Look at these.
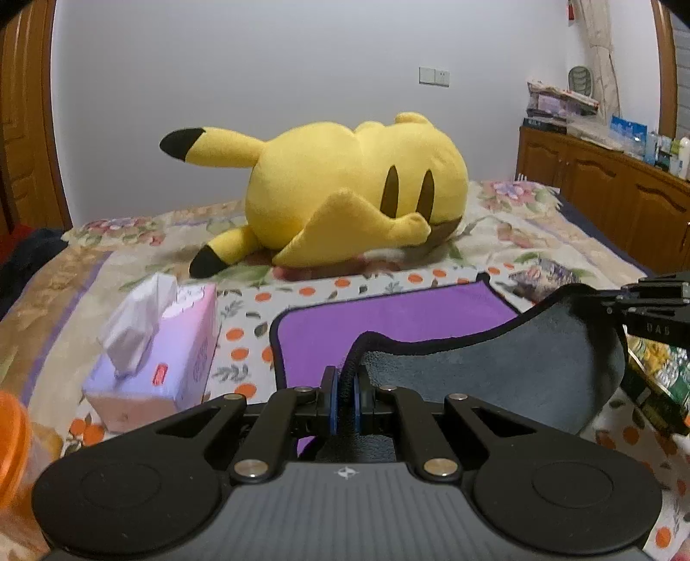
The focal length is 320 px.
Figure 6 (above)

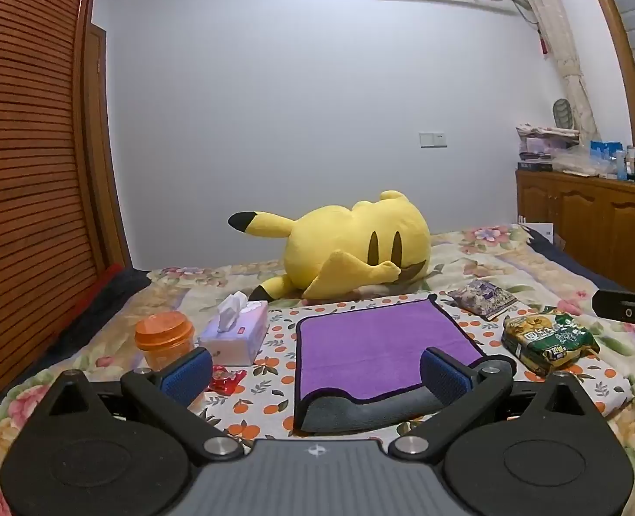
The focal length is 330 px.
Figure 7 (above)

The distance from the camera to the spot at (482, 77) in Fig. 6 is 53in.
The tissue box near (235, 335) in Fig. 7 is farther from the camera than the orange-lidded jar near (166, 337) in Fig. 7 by 6in.
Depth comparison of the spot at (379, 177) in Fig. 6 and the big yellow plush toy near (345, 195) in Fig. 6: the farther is the spot at (379, 177) in Fig. 6.
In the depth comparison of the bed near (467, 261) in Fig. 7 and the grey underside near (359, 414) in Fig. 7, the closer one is the grey underside.
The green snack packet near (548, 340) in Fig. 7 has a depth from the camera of 15in.
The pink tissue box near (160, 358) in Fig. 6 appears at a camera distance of 9in.
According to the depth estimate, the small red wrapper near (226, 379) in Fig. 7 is 18in from the camera.
